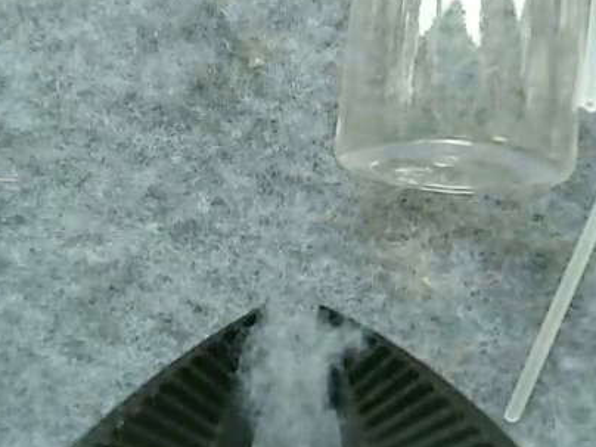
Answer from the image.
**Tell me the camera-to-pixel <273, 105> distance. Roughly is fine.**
5 in

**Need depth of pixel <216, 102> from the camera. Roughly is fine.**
6 in

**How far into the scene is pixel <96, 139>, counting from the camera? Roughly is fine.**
5 in

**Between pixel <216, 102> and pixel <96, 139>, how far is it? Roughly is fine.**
1 in

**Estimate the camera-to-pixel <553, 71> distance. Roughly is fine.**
4 in

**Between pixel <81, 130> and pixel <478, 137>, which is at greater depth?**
Pixel <81, 130>

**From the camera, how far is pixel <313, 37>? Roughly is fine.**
6 in

